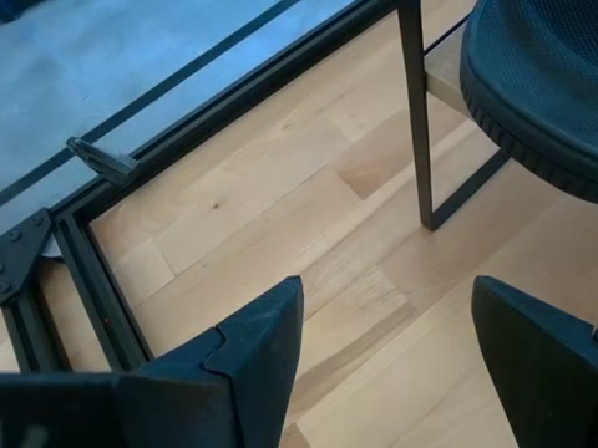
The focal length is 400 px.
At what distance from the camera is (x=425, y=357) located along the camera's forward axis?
0.245 m

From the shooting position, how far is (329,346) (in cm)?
26.5

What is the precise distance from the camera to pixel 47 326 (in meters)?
0.321

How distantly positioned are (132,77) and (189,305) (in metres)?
1.735

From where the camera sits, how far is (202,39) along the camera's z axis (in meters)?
1.765

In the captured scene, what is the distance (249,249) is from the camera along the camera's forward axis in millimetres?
313

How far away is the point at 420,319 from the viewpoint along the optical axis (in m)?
0.256

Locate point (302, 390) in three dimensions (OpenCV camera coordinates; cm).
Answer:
(0.3, 10.7, 25.9)

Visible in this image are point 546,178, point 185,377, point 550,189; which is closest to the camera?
point 185,377

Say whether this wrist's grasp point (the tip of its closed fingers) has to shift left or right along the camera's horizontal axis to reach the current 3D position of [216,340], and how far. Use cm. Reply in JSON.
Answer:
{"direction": "left", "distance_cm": 3.6}

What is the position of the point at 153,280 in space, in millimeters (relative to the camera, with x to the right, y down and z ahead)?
(-111, 44, 326)

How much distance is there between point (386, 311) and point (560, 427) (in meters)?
0.204

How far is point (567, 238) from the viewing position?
249 mm

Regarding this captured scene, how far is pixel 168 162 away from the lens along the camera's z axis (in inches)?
14.42

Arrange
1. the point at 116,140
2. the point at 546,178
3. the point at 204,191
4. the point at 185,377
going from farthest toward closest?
the point at 116,140 → the point at 204,191 → the point at 546,178 → the point at 185,377

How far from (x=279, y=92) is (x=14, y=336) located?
282mm

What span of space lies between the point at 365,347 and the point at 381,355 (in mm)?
11

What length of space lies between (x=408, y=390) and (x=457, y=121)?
205 millimetres

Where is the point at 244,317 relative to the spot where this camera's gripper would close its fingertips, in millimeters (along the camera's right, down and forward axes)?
(-33, -1, -25)

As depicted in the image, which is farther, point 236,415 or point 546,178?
point 546,178

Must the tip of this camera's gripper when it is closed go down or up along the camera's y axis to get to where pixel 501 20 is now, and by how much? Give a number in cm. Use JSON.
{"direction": "up", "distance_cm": 8.8}

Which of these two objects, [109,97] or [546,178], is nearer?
[546,178]

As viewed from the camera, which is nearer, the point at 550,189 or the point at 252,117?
the point at 550,189

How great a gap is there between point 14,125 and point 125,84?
0.523 meters

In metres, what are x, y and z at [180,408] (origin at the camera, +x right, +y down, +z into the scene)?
(-0.015, 0.023, 0.051)

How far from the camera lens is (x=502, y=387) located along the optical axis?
82 millimetres

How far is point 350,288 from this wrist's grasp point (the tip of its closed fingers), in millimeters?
173
